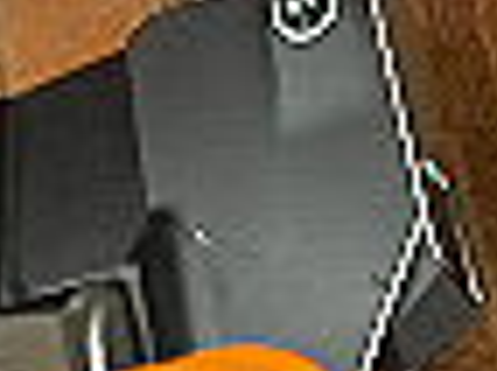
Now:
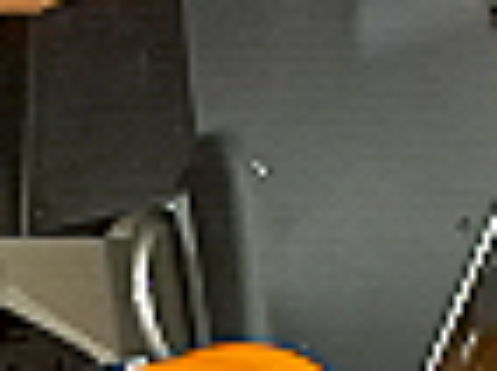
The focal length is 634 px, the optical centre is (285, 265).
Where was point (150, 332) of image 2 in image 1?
out of view
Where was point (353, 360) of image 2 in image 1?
out of view
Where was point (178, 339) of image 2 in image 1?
out of view
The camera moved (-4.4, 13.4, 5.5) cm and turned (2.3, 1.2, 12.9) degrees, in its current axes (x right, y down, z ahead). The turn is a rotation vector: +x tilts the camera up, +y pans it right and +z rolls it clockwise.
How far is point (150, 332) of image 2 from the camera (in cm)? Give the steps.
In image 1: out of view, so can't triangulate
Depth by eye ≈ 41.3 cm
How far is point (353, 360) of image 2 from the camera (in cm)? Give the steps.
In image 1: out of view, so can't triangulate
Depth by eye ≈ 40.6 cm
